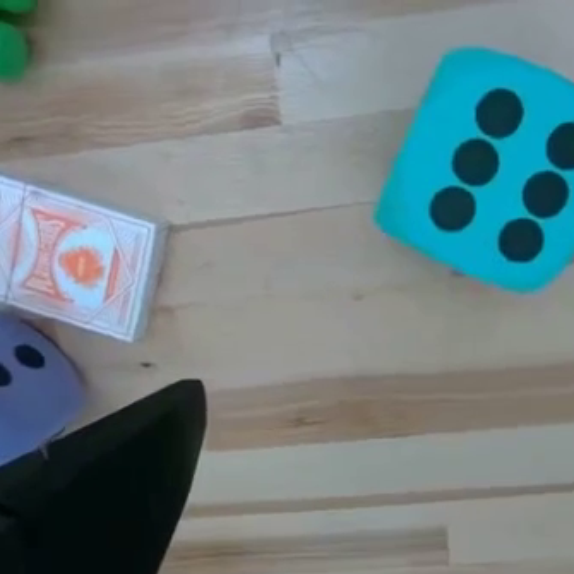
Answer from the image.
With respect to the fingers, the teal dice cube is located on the right.
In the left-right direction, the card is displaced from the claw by 15.8 cm left.
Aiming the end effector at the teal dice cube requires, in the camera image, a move up.
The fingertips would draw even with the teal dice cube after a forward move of 11.4 cm.
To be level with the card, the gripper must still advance 18.2 cm.
